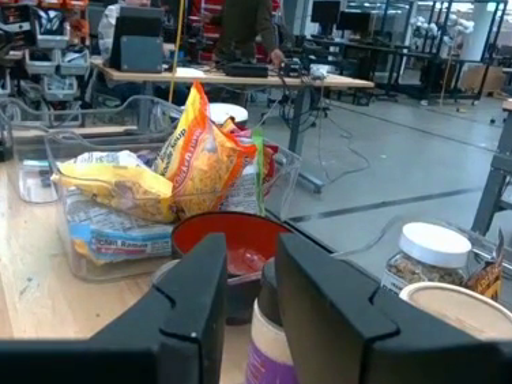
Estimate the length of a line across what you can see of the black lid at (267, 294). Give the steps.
Real size ≈ 2.9 cm
Edges: (264, 265), (270, 321)
Size in the image = sqrt((270 - 264)^2 + (321 - 265)^2) = 56 px
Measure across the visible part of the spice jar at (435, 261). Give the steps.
Real size ≈ 4.7 cm
Edges: (394, 256), (464, 265)
Size in the image = sqrt((464 - 394)^2 + (265 - 256)^2) = 71 px
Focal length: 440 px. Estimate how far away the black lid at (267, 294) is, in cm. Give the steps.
Distance = focal length * real size / size in the image = 440 * 2.9 / 56 = 22.8 cm
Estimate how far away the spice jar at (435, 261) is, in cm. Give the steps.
Distance = focal length * real size / size in the image = 440 * 4.7 / 71 = 29.1 cm
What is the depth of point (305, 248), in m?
0.09
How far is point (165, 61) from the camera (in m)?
2.42
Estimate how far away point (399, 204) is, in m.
2.90
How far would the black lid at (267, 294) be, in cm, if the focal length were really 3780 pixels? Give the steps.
Distance = focal length * real size / size in the image = 3780 * 2.9 / 56 = 195.8 cm
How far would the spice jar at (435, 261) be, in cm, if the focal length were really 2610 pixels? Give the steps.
Distance = focal length * real size / size in the image = 2610 * 4.7 / 71 = 172.8 cm
